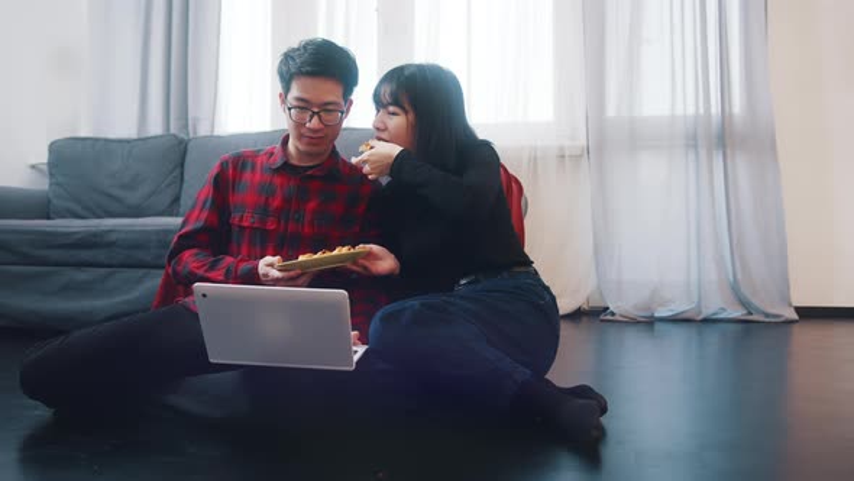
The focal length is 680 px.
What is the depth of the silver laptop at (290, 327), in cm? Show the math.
Edge pixels: (203, 338), (366, 346)
Physical span: about 26.1 cm
Apparent span = sqrt((366 - 203)^2 + (346 - 338)^2) = 163 px
Distance = focal length * physical span / apparent span = 680 * 26.1 / 163 = 108.9 cm
